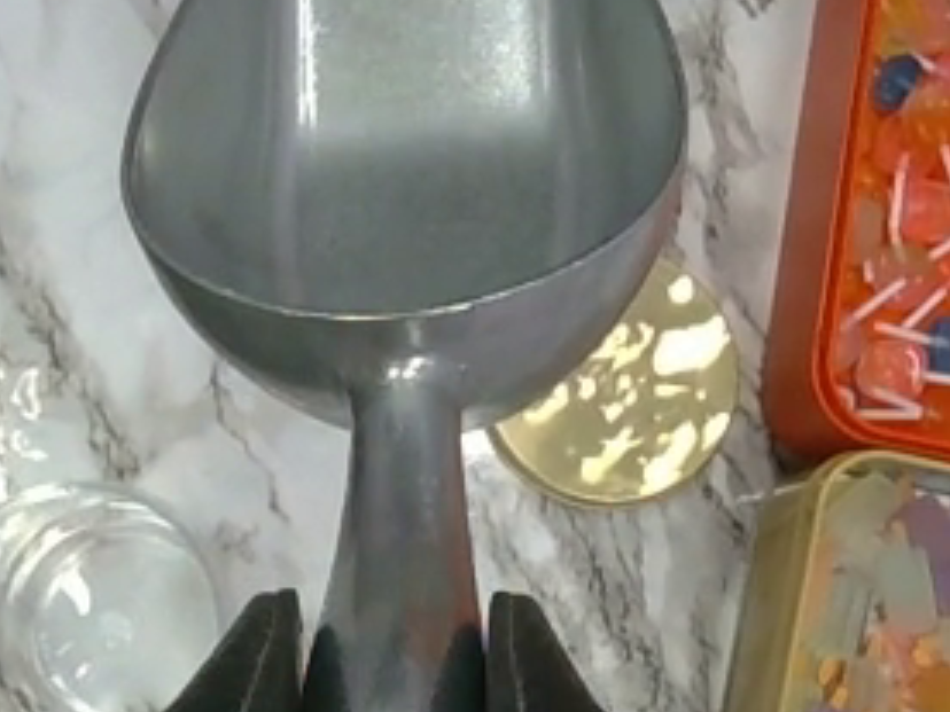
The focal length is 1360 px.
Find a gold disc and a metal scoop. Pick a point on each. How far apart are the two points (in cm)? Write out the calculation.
Gold disc: pixel (635, 421), depth ≈ 42.7 cm
Metal scoop: pixel (404, 146), depth ≈ 21.3 cm
Gap in the image plane ≈ 7.5 cm
Depth gap = 42.7 - 21.3 = 21.4 cm
Distance = sqrt(gap in the image plane^2 + depth gap^2) = sqrt(7.5^2 + 21.4^2) = 22.7 cm
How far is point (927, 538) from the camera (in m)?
0.42
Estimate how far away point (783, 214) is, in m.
0.45
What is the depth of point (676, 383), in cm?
42.9
